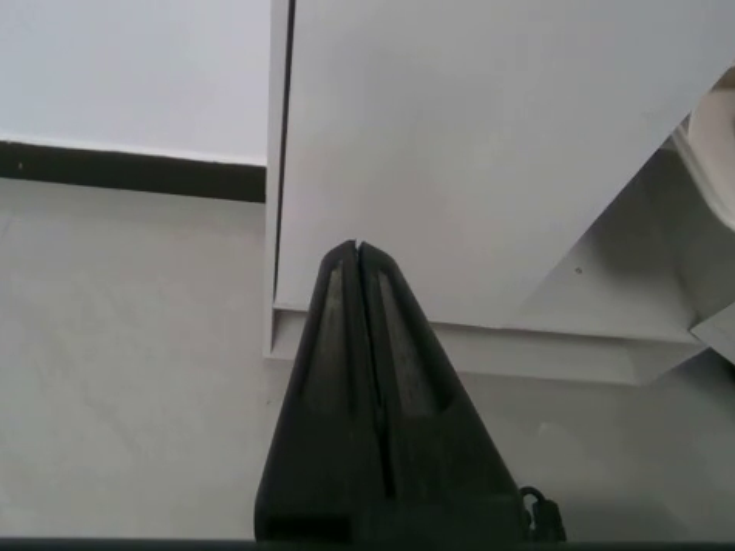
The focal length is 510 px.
- Estimate the distance between the camera and the point at [51, 287].
- 20.5 inches
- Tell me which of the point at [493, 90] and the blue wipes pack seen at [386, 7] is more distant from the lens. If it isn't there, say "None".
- None
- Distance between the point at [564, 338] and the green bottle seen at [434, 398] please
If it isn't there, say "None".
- None
- Which is further off, the floor seen at [27, 352] or the point at [524, 172]? If it isn't there, say "None".
- the floor seen at [27, 352]
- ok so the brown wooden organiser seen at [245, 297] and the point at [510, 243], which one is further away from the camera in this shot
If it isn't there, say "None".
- None
- The point at [547, 169] to the point at [67, 357], how far?
- 18.6 inches
